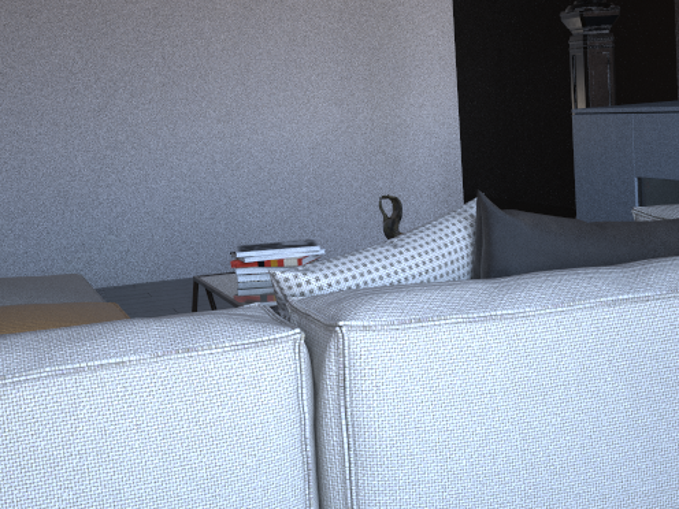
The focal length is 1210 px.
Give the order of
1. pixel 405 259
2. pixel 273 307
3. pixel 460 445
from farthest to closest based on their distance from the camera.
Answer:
1. pixel 273 307
2. pixel 405 259
3. pixel 460 445

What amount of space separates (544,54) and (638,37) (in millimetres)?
1361

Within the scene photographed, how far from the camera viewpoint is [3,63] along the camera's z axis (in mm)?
6485

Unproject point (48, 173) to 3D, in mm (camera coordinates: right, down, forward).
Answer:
(-1593, -446, 6616)

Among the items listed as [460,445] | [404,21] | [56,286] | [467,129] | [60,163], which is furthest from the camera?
[467,129]

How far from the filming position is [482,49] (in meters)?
10.5

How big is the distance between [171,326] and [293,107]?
536 cm

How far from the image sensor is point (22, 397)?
1584 millimetres

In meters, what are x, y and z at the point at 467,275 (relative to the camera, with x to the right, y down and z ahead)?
(0.23, 0.04, 2.18)

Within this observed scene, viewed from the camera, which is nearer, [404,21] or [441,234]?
[441,234]

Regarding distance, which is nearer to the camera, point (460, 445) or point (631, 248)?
point (460, 445)

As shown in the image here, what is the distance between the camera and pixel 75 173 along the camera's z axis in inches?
262

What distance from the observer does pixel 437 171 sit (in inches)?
288

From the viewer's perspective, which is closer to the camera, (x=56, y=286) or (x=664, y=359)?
(x=664, y=359)

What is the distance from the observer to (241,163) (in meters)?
6.94

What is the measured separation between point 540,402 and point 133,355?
60 cm

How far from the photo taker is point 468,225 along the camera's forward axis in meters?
2.19

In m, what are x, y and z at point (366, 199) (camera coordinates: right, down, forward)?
(0.16, -0.33, 7.19)

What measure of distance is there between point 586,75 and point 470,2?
5404 mm

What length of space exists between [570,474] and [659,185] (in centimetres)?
303

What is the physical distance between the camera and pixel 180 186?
269 inches

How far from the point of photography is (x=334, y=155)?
7101 mm

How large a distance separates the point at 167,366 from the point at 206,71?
533cm
